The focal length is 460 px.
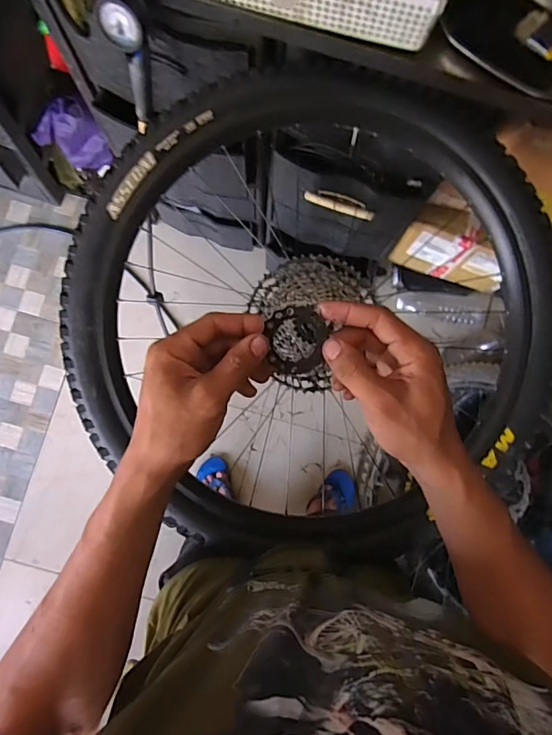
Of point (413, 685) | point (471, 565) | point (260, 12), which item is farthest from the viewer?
point (260, 12)

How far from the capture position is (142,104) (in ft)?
2.305

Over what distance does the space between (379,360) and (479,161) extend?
17.40 inches

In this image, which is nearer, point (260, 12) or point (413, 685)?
point (413, 685)

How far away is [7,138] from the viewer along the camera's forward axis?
43.25 inches

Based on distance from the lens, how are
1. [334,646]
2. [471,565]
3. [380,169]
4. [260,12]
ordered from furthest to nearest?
[380,169]
[260,12]
[471,565]
[334,646]

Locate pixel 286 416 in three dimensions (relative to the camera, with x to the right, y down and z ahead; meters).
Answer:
(0.032, 0.149, 1.378)

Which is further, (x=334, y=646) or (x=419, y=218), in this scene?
(x=419, y=218)

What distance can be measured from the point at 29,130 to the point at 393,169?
3.076 ft

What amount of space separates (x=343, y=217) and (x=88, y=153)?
73.9 cm

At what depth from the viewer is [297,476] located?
4.469 ft

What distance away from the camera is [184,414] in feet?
1.042

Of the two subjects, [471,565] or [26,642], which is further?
[471,565]

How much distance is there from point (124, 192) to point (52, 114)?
675 millimetres

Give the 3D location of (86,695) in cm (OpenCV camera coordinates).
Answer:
(-13.7, 23.9, 33.1)

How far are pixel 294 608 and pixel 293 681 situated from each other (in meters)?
0.079

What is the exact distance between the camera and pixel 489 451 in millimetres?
665

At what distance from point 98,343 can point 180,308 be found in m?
0.765

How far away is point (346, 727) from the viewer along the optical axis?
241 mm

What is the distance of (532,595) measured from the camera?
13.12 inches

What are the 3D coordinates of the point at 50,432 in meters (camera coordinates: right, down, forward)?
(-0.659, 0.191, 1.339)

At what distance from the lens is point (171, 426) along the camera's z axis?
0.318m

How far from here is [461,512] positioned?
0.342m
